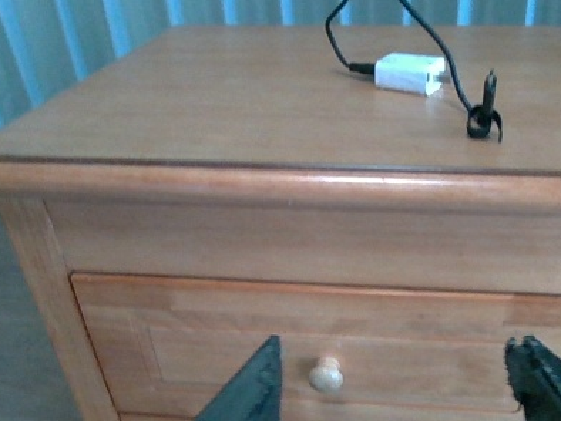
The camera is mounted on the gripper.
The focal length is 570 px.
quick q: the round pale knob near (326, 374) under 80 cm from the cam? (Y/N) Y
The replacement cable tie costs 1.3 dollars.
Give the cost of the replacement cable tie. 1.3 dollars
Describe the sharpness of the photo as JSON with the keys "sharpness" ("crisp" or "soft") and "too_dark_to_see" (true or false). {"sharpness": "soft", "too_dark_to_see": false}
Distance, the round pale knob near (326, 374) to the honey-coloured wooden nightstand near (244, 103)? 21.7 cm
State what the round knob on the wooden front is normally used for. It is normally used as a handle for pulling the drawer open.
What's the camera depth reading for the drawer near (336, 342)? 41.4 cm
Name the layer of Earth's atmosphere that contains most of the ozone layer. Most of the ozone layer is in the stratosphere.
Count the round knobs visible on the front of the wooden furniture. There is one round knob visible.
